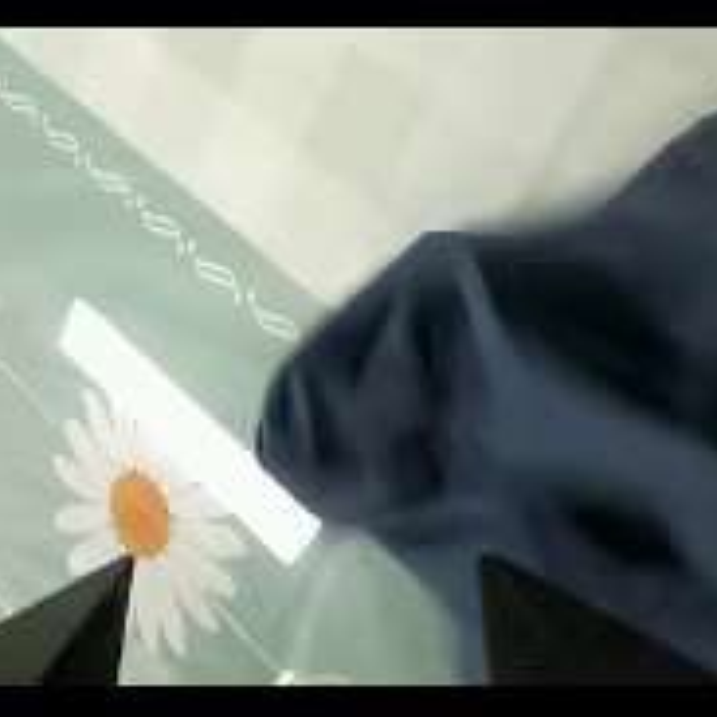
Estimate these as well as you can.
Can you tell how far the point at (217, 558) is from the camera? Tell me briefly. It's 38.0 centimeters away.
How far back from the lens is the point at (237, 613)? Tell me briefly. 37.7 centimeters from the camera.
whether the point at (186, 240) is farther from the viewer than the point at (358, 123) Yes
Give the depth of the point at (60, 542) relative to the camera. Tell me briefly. The depth is 44.3 centimeters.
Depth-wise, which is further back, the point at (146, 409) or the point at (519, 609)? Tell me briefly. The point at (146, 409) is further.
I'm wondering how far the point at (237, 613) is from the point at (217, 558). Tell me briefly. approx 2.5 centimeters
